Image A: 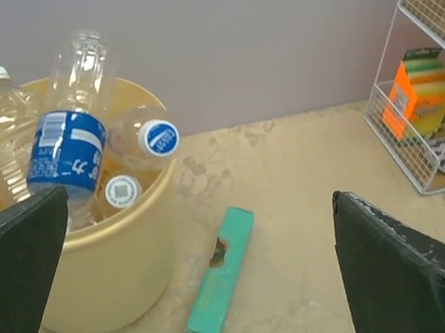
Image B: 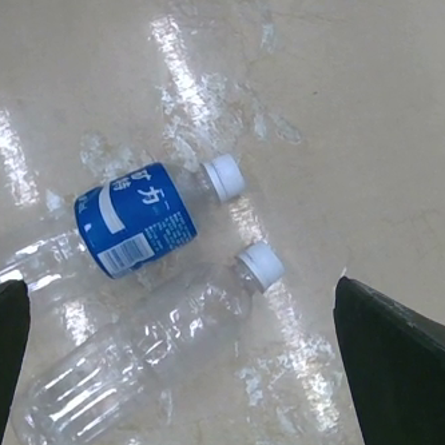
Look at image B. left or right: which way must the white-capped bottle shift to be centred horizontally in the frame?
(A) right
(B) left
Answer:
(A)
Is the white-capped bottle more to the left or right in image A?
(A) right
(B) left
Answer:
(B)
